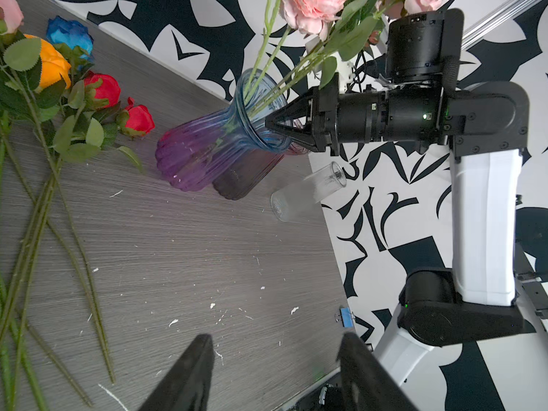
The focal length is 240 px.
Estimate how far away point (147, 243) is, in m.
0.402
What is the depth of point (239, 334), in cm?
46.6
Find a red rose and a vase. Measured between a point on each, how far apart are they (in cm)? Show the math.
Red rose: at (135, 120), depth ≈ 42.2 cm
Vase: at (198, 149), depth ≈ 37.2 cm
Difference in the image plane ≈ 13.7 cm
Depth difference = 42.2 - 37.2 = 5.0 cm
Distance = √(difference in the image plane² + depth difference²) = √(13.7² + 5.0²) = 14.6 cm
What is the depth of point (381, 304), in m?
0.805
